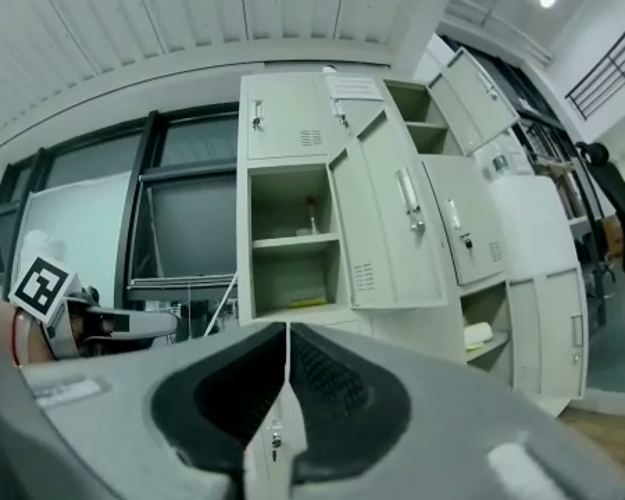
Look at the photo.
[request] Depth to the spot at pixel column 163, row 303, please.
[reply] Roughly 1.26 meters.
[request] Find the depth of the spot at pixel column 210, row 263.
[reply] I'd say 1.37 meters.
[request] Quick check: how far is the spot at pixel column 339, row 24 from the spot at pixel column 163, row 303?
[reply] About 2.61 meters, straight-line.
